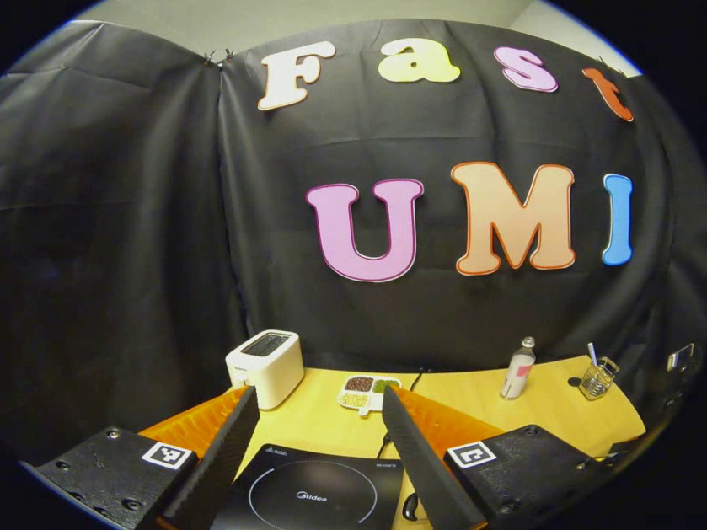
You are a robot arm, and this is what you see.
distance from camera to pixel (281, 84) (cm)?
62.1 centimetres
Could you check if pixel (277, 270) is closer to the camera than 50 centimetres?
no
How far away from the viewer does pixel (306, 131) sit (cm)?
64.3 centimetres
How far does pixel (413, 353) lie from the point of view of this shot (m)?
0.687 metres
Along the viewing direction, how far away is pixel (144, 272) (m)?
0.486 metres
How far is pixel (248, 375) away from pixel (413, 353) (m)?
0.430 metres
